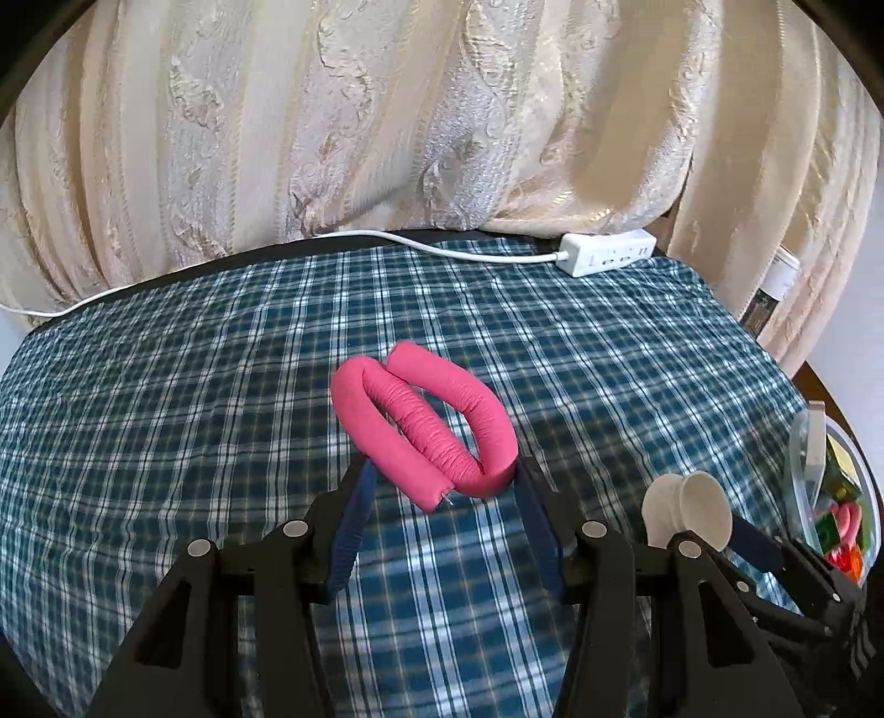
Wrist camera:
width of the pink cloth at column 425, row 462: 5.0 cm
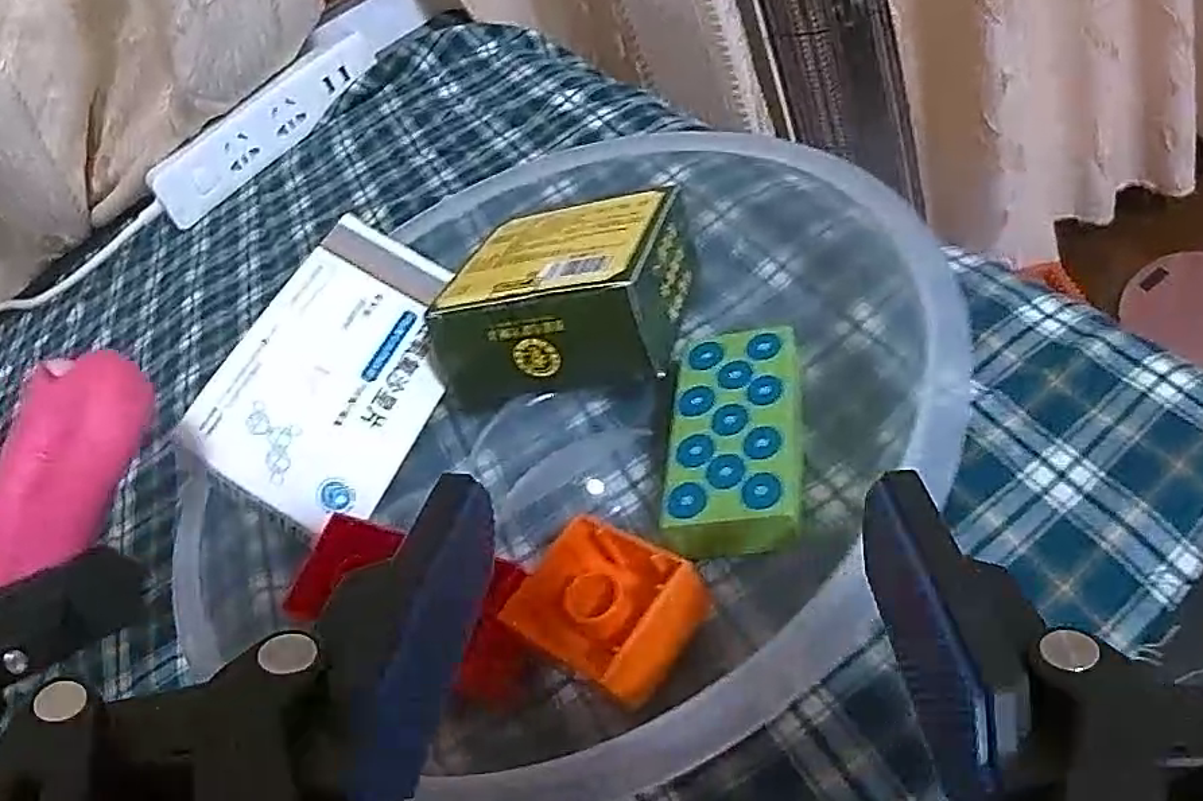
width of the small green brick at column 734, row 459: 3.2 cm
